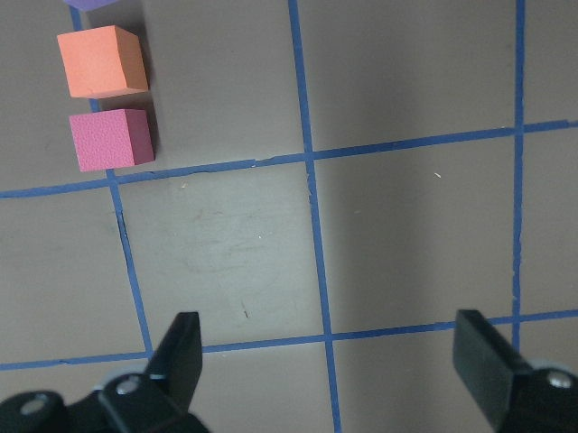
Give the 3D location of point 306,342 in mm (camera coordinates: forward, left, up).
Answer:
(554, -13, -167)

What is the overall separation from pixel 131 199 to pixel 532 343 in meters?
0.539

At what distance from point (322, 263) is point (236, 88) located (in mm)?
233

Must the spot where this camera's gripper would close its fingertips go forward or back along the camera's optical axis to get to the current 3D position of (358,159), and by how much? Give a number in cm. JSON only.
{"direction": "forward", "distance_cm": 33.5}

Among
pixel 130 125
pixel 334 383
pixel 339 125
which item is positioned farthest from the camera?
pixel 334 383

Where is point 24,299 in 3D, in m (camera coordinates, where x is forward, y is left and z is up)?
(0.552, 0.356, -0.110)

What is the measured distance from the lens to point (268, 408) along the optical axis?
580 millimetres

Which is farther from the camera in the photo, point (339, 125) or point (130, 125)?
point (339, 125)

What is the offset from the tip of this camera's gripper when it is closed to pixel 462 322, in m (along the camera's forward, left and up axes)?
(-0.023, -0.042, 0.004)

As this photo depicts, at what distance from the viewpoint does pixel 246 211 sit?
51.4cm

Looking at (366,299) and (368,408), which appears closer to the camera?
(366,299)

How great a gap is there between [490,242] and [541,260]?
6.8 cm

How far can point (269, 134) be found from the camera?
490 millimetres

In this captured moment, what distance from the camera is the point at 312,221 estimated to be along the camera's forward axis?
51.4 cm

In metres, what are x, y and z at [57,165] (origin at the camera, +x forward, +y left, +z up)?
(0.508, 0.288, 0.060)

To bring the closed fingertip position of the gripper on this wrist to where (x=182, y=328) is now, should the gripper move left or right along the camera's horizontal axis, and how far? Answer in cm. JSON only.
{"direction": "left", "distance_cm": 4.6}

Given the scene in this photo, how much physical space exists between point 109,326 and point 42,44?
35.2 centimetres

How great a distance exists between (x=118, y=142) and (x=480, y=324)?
41.0cm

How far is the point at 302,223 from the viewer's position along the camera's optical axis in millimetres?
515

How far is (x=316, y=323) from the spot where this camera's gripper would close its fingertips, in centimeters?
40.1

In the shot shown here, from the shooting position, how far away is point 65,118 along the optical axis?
0.495 metres

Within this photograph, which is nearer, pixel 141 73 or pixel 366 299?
pixel 141 73

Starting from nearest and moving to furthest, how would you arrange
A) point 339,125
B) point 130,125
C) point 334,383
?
point 130,125 → point 339,125 → point 334,383

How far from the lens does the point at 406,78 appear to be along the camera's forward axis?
0.470 metres

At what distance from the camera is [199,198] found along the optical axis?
512mm

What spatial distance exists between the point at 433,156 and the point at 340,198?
0.118 meters

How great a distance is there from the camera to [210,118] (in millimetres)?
488
